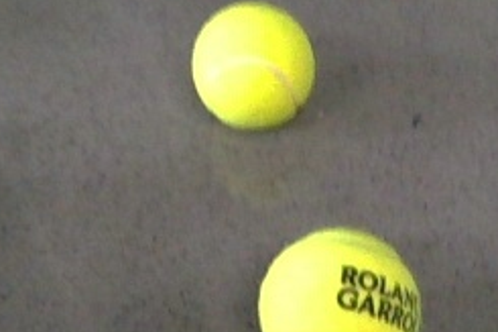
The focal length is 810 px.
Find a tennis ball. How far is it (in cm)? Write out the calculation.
Pixel: (340, 292)
Opposite edges: (259, 310), (419, 310)
Size in the image = 419 - 259 = 160 px
Physical size ≈ 6.6 cm
Distance from the camera = focal length × physical size / size in the image = 810 × 6.6 / 160 = 33.4 cm
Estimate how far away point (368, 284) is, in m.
0.32
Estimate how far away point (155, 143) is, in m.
0.47
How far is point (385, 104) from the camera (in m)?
0.48
